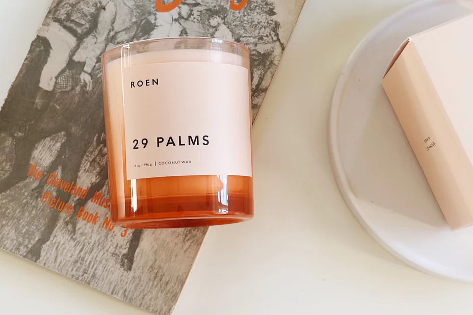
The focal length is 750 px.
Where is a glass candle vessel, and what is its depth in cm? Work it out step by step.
Location: (179, 133)
Edges: (174, 39), (182, 225)
Size in the image = sqrt((182 - 174)**2 + (225 - 39)**2) = 186 px
Real size ~ 11.3 cm
Distance = focal length * real size / size in the image = 750 * 11.3 / 186 = 45.6 cm
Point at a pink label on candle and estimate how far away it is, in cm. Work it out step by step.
Location: (187, 119)
Edges: (124, 115), (250, 125)
Size in the image = sqrt((250 - 124)**2 + (125 - 115)**2) = 126 px
Real size ~ 7.6 cm
Distance = focal length * real size / size in the image = 750 * 7.6 / 126 = 45.2 cm
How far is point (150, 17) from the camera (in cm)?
53.6
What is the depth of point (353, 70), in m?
0.523
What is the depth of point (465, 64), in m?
0.452
